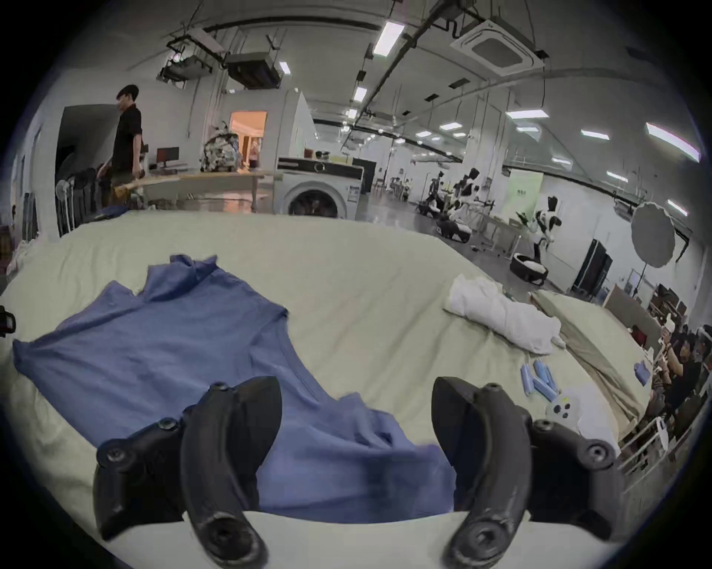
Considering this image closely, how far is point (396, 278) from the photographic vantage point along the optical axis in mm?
515

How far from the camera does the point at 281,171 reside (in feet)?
3.957

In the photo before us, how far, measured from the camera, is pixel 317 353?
27.8cm

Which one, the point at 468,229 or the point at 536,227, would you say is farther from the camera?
the point at 468,229

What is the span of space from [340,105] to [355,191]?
7.490 metres

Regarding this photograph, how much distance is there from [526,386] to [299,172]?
1.485m

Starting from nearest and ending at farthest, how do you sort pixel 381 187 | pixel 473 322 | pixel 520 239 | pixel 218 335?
pixel 218 335 < pixel 473 322 < pixel 520 239 < pixel 381 187

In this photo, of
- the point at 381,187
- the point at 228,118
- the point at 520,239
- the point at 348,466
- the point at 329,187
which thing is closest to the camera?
the point at 348,466

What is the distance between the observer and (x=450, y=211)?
4.052m

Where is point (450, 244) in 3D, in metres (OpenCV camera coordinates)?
(1.778, -0.748, 3.663)

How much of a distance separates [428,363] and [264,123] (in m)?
6.852

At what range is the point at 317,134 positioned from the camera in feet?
21.031

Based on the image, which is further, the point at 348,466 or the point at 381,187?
the point at 381,187

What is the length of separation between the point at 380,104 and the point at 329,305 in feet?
29.151

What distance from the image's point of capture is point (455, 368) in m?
0.289

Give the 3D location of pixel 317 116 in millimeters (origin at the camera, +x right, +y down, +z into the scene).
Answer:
(-1439, -6234, 6140)

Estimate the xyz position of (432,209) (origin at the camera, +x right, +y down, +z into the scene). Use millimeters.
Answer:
(2403, -2380, 6109)

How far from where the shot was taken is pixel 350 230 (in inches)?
31.62

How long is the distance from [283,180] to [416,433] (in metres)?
1.460

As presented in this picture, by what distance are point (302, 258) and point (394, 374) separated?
0.362 metres

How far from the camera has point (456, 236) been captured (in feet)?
12.751

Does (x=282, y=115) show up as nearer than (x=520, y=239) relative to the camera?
No

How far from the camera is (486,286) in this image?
0.479m
